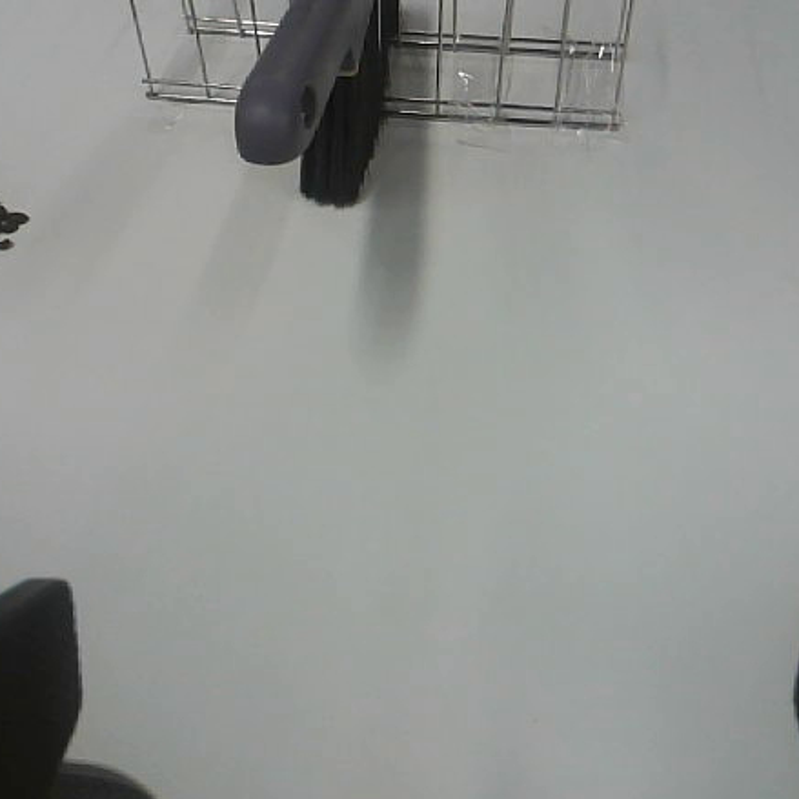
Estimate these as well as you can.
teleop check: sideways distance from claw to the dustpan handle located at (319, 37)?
0.044 metres left
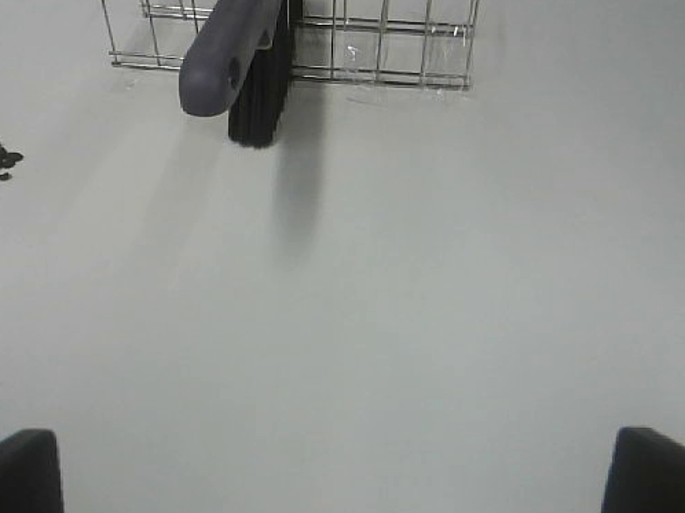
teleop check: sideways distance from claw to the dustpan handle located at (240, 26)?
0.045 metres left
